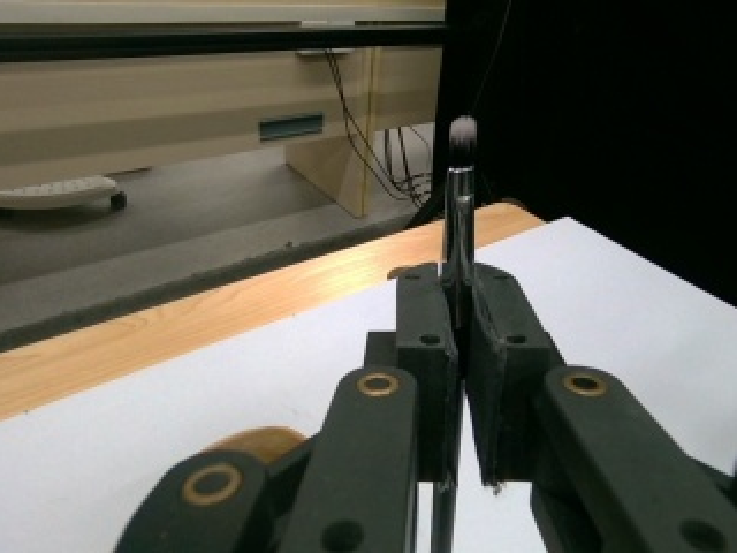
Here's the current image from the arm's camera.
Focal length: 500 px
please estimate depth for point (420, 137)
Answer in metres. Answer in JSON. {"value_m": 1.971}
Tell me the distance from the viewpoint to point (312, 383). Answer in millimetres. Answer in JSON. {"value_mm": 384}
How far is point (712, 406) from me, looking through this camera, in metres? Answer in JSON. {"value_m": 0.383}
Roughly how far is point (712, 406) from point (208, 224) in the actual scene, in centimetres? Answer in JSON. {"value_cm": 161.8}
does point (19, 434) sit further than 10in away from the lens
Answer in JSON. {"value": true}
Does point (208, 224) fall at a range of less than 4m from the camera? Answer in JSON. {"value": true}
